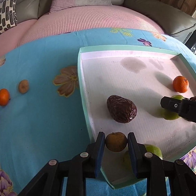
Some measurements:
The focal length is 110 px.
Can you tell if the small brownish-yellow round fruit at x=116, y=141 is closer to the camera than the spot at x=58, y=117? Yes.
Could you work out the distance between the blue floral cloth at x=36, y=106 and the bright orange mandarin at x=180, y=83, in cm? 27.9
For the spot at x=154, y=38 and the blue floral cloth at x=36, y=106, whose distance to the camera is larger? spot at x=154, y=38
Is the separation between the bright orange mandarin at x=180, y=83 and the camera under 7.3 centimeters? No.
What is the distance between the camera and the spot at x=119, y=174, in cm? 11.3
